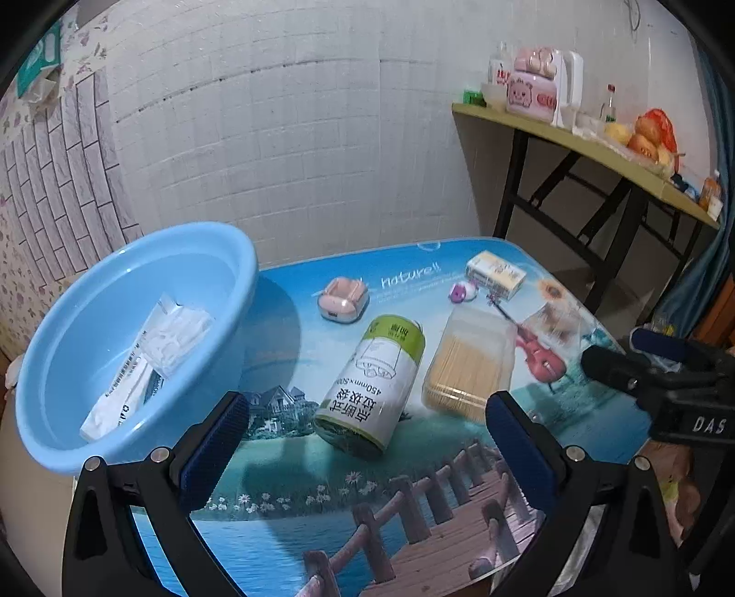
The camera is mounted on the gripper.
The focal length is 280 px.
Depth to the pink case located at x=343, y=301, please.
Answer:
Roughly 25.3 cm
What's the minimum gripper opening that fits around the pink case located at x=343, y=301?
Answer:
Roughly 4.7 cm
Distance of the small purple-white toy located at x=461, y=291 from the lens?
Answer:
Roughly 27.7 cm
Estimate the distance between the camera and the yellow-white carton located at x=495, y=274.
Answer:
Roughly 29.2 cm
